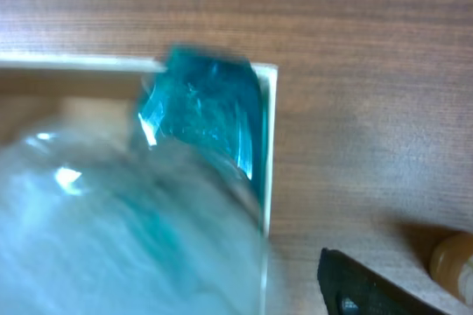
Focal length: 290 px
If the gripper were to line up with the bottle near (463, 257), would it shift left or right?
To center on the bottle near (463, 257), the arm must translate right.
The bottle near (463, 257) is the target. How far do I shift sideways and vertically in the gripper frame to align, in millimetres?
In the gripper frame, pointing the fingers straight at the bottle near (463, 257) calls for a shift of 163 mm right and 65 mm down.
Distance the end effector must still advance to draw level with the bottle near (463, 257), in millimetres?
The along-axis distance from the fingertips to the bottle near (463, 257) works out to 69 mm.
